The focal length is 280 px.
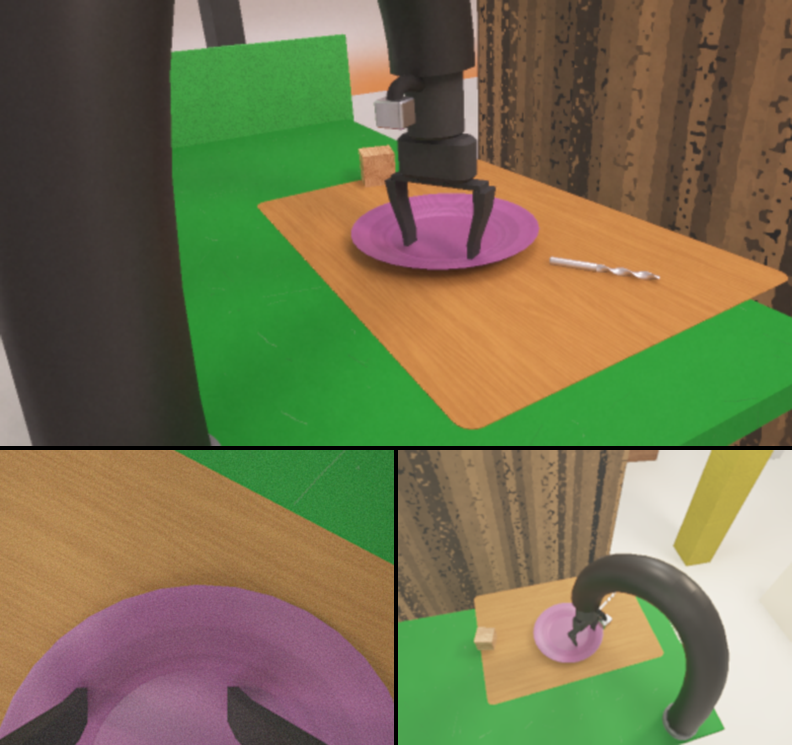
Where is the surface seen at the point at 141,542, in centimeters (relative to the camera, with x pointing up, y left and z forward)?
(2.9, 3.0, 14.6)

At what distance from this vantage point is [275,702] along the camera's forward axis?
15.5 centimetres

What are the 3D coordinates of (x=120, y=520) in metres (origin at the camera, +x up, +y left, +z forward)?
(0.041, 0.041, 0.144)

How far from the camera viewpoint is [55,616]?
5.62 inches

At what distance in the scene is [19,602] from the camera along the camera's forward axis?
0.140 metres

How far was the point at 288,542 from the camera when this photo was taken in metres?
0.156

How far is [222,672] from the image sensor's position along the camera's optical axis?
151 mm

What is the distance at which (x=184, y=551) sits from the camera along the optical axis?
14.9cm

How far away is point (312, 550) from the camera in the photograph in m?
0.157

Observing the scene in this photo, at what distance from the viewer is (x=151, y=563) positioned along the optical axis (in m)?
0.147

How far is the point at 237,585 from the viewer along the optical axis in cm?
15.4
